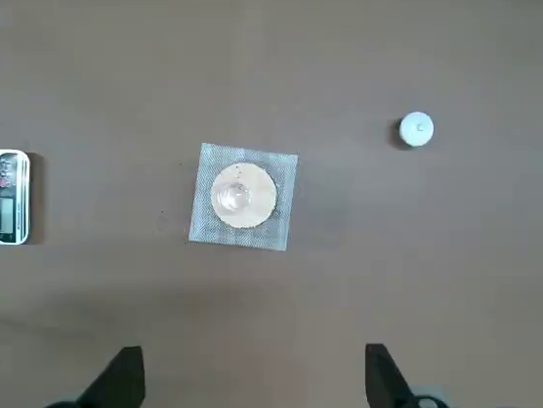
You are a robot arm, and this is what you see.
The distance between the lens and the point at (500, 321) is 607 mm.
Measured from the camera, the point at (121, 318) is 616 mm away.
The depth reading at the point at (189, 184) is 611 mm.
